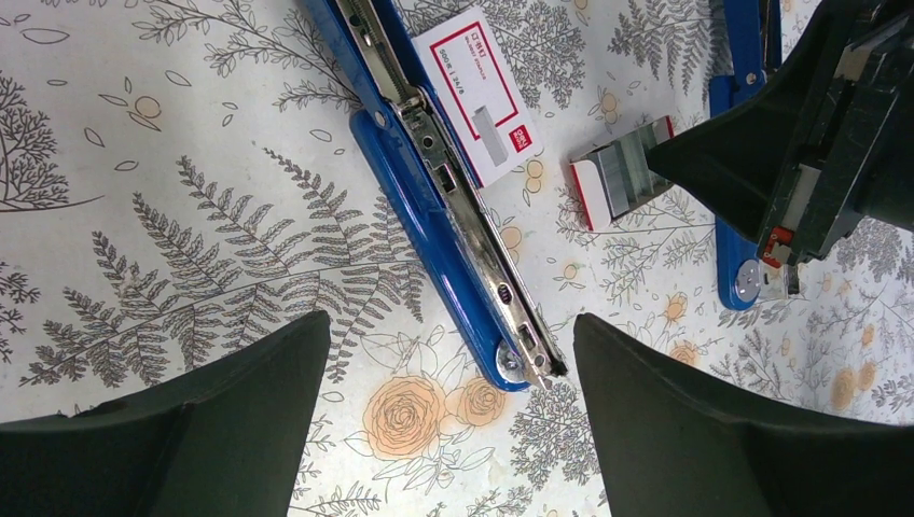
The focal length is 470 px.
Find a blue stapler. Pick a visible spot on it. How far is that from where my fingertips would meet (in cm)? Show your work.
Where the fingertips would meet: at (452, 322), depth ≈ 14.9 cm
Blue stapler: at (404, 134), depth ≈ 17.0 cm
Ahead = object depth - fingertip depth = 17.0 - 14.9 = 2.1 cm
Right of the fingertips ≈ -1.8 cm
Down from the fingertips ≈ -6.6 cm
Total distance = √(ahead² + right² + down²) = √(2.1² + (-1.8)² + (-6.6)²) = 7.2 cm
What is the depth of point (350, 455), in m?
0.204
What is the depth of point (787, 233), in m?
0.185
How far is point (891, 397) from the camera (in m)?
0.443
